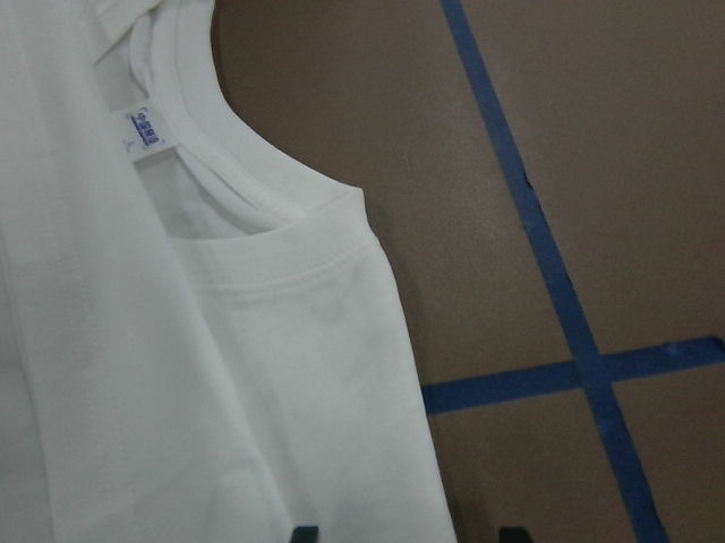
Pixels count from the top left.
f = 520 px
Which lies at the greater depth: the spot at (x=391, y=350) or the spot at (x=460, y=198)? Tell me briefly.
Farther: the spot at (x=460, y=198)
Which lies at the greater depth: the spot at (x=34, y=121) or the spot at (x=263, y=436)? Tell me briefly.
Farther: the spot at (x=34, y=121)
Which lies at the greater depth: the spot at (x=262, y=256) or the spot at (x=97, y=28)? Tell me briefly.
Farther: the spot at (x=97, y=28)
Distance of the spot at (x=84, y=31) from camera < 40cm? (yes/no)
Yes.
